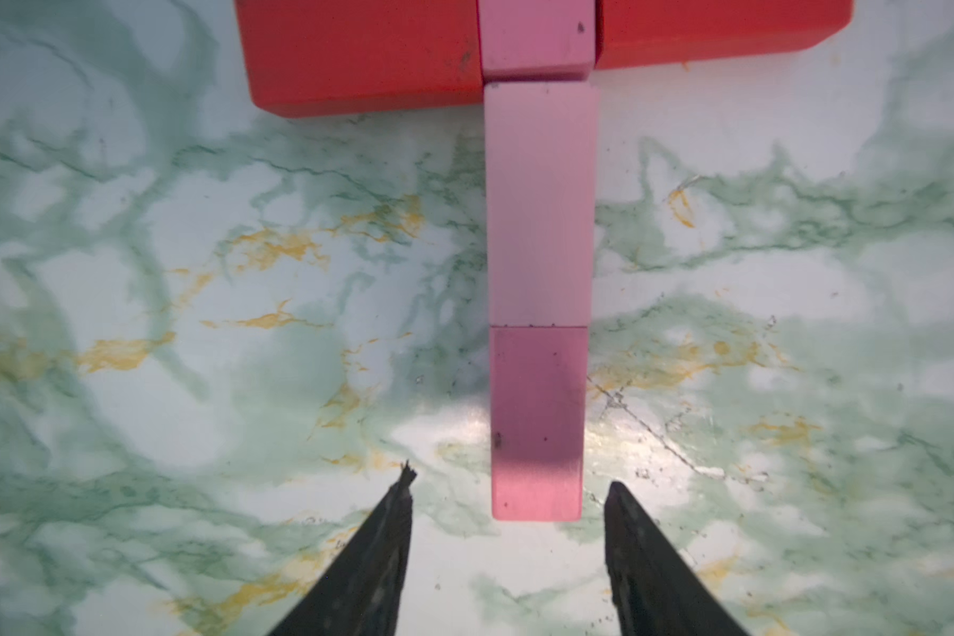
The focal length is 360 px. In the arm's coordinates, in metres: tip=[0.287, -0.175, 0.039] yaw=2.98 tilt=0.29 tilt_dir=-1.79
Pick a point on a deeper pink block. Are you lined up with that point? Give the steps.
Deeper pink block: pixel (536, 420)
Going straight down, the gripper lands at: (501, 468)
Offset right in the image ≈ 0.011 m
Offset up in the image ≈ 0.015 m
Image right, in the arm's axes = (cos(yaw), sin(yaw)) = (cos(2.98), sin(2.98)) = (-0.987, 0.161)
Image up, in the arm's axes = (-sin(yaw), cos(yaw)) = (-0.161, -0.987)
Move = offset right × image right + offset up × image up = 0.011 × (-0.987, 0.161) + 0.015 × (-0.161, -0.987) = (-0.013, -0.013) m
Target = tip + move = (0.287, -0.175) + (-0.013, -0.013) = (0.274, -0.188) m
Distance to move = √((-0.013)² + (-0.013)²) = 0.018 m
Lined up (within 0.02 m)? 0.018 < 0.02, so yes
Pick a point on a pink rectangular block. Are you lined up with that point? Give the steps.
Pink rectangular block: pixel (534, 37)
Going straight down, the gripper lands at: (501, 468)
Offset right in the image ≈ 0.008 m
Offset up in the image ≈ 0.111 m
Image right, in the arm's axes = (cos(yaw), sin(yaw)) = (cos(2.98), sin(2.98)) = (-0.987, 0.161)
Image up, in the arm's axes = (-sin(yaw), cos(yaw)) = (-0.161, -0.987)
Move = offset right × image right + offset up × image up = 0.008 × (-0.987, 0.161) + 0.111 × (-0.161, -0.987) = (-0.026, -0.108) m
Target = tip + move = (0.287, -0.175) + (-0.026, -0.108) = (0.261, -0.283) m
Distance to move = √((-0.026)² + (-0.108)²) = 0.111 m
Lined up (within 0.02 m)? 0.111 ≥ 0.02, so no
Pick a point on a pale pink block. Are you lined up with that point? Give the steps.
Pale pink block: pixel (536, 205)
Going straight down, the gripper lands at: (501, 468)
Offset right in the image ≈ 0.010 m
Offset up in the image ≈ 0.073 m
Image right, in the arm's axes = (cos(yaw), sin(yaw)) = (cos(2.98), sin(2.98)) = (-0.987, 0.161)
Image up, in the arm's axes = (-sin(yaw), cos(yaw)) = (-0.161, -0.987)
Move = offset right × image right + offset up × image up = 0.010 × (-0.987, 0.161) + 0.073 × (-0.161, -0.987) = (-0.022, -0.070) m
Target = tip + move = (0.287, -0.175) + (-0.022, -0.070) = (0.265, -0.245) m
Distance to move = √((-0.022)² + (-0.070)²) = 0.073 m
Lined up (within 0.02 m)? 0.073 ≥ 0.02, so no
